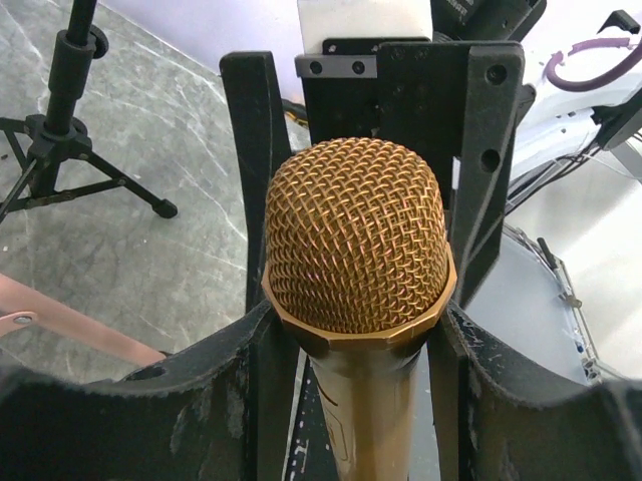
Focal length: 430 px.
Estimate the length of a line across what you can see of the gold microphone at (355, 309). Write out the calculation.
Actual size ≈ 4.1 cm
Opposite edges: (275, 309), (443, 309)
Apparent size = 443 − 275 = 168 px
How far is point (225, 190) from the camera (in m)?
0.486
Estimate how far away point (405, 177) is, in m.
0.098
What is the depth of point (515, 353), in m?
0.090
